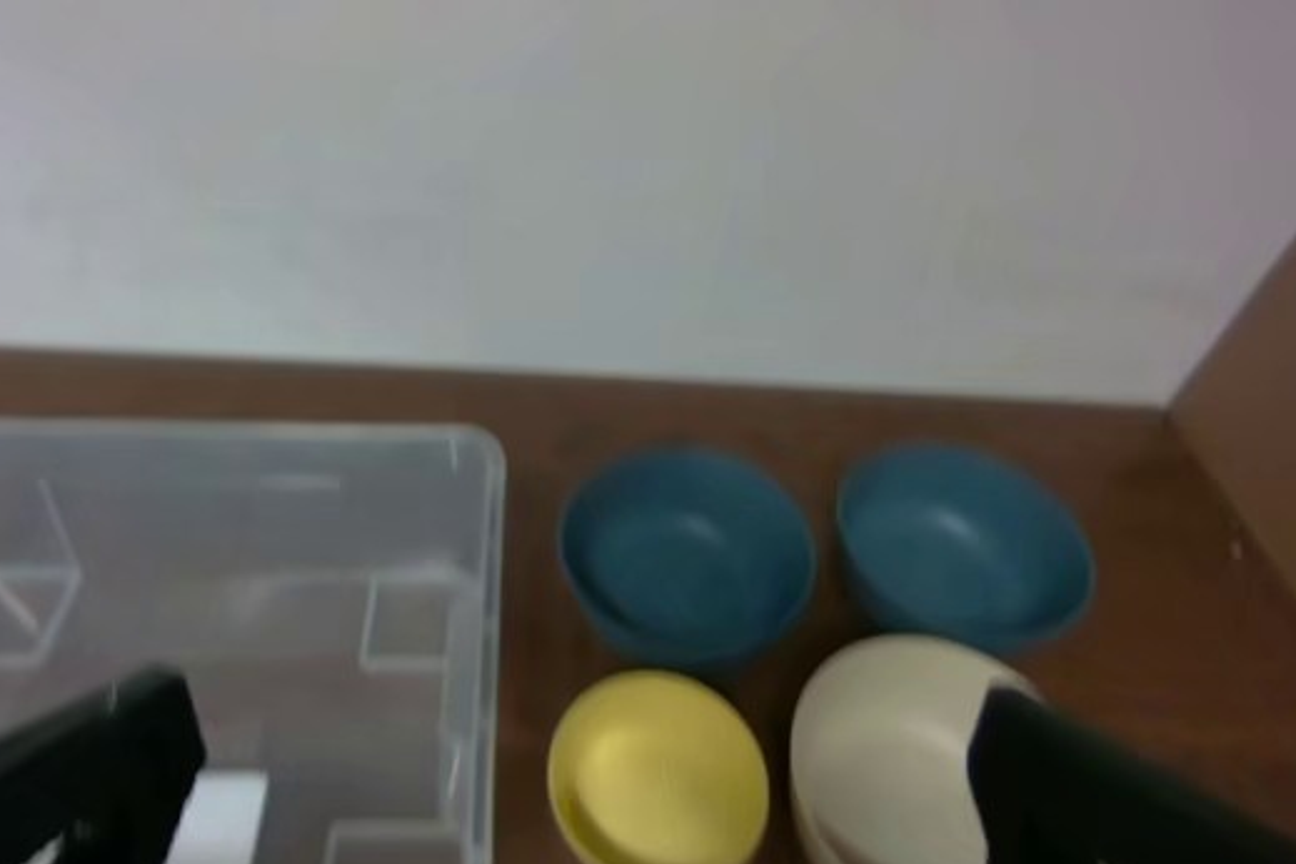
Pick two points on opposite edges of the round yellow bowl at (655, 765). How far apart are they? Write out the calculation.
Real size: about 12.1 cm
Opposite edges: (548, 784), (767, 784)
Size in pixels = 767 - 548 = 219 px
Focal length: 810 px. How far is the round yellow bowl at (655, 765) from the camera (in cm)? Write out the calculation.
Depth = focal length * real size / size in pixels = 810 * 12.1 / 219 = 44.8 cm
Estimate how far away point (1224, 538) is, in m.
0.641
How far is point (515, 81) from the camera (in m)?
0.553
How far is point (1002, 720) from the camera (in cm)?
8.5
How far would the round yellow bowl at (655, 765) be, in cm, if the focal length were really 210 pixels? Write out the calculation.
Depth = focal length * real size / size in pixels = 210 * 12.1 / 219 = 11.6 cm
